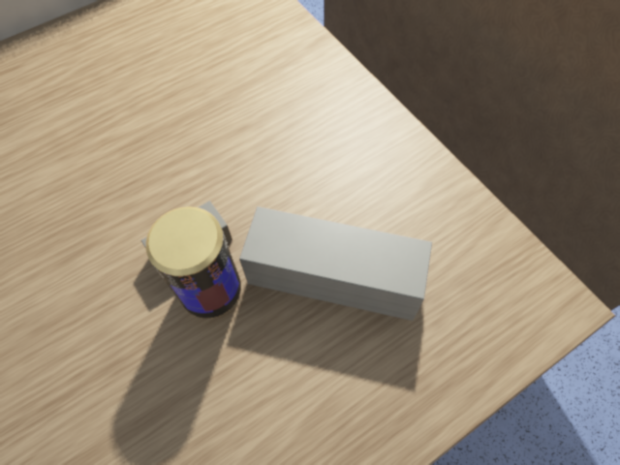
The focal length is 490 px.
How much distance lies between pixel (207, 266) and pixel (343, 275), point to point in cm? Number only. 12.8
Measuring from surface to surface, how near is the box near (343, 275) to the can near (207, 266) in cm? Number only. 0.6
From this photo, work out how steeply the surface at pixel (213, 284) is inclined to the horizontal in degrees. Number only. 90
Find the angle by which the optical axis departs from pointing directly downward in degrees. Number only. 28
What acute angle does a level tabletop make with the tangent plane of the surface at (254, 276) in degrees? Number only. 90
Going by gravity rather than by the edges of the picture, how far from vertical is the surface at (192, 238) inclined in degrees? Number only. 90
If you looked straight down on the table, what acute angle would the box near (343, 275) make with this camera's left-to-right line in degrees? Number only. 14
